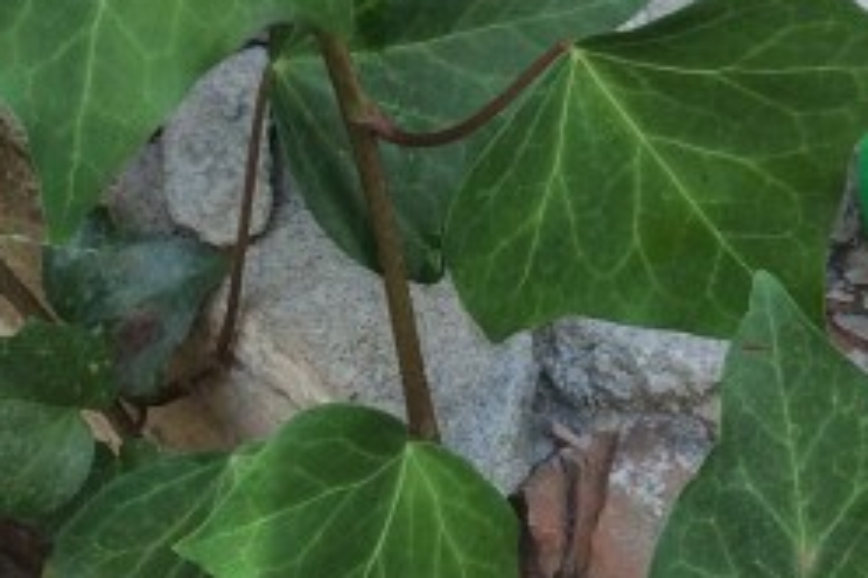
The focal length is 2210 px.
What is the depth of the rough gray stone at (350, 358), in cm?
48.0
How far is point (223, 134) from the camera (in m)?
0.507
